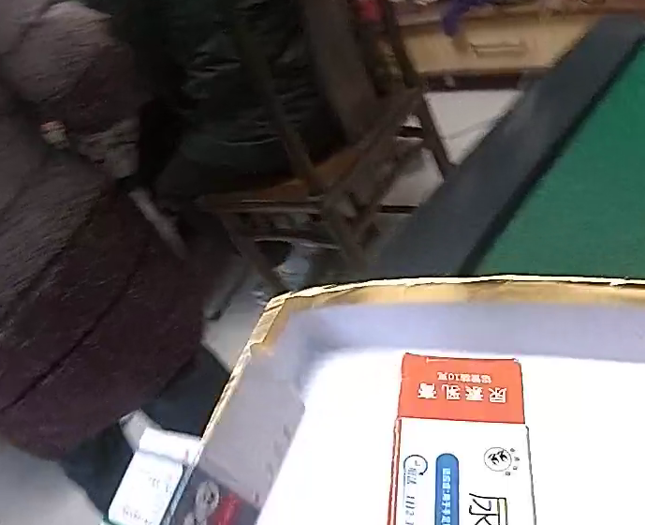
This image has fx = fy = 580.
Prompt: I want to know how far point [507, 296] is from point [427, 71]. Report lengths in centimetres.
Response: Approximately 220.5 cm.

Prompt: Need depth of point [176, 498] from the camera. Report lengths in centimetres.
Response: Close to 17.0 cm.

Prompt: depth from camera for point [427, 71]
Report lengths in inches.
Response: Maybe 89.2 in.

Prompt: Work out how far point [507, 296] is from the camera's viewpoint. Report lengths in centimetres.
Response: Looks like 23.5 cm.

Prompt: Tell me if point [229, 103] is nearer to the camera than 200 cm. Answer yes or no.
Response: yes

